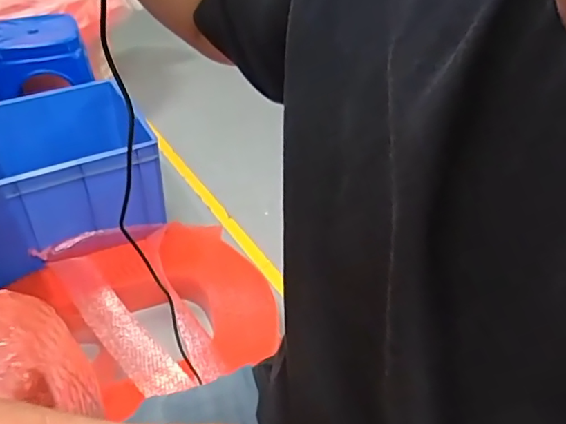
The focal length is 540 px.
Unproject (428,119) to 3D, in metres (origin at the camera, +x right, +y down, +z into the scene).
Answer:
(0.055, -0.035, 0.205)

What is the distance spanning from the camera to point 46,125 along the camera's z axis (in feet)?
5.02

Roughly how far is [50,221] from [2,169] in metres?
0.41

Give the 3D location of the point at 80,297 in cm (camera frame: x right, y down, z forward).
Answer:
(-46.7, 19.9, 121.6)

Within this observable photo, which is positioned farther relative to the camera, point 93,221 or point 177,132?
point 177,132

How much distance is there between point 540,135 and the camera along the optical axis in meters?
0.18

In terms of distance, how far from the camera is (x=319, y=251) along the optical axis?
283 mm

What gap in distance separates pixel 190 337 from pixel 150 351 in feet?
0.33

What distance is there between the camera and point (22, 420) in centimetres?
8.4

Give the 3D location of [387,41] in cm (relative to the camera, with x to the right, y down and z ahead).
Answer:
(4.4, -7.2, 23.0)

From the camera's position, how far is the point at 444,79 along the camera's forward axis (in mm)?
201

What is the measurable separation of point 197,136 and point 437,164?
1.96m

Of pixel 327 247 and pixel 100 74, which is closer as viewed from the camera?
pixel 327 247

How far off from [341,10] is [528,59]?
10.2cm

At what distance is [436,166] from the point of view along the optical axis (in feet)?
0.67

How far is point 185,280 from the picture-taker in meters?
1.31

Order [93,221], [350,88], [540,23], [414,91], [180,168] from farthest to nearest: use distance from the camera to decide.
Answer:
[180,168]
[93,221]
[350,88]
[414,91]
[540,23]

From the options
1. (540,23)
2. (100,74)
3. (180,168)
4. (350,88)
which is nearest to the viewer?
(540,23)

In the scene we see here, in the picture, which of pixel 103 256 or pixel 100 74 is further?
pixel 100 74

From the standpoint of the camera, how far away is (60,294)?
3.928ft

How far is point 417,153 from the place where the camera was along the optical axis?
20.9 cm

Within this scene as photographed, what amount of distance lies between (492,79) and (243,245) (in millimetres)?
1311
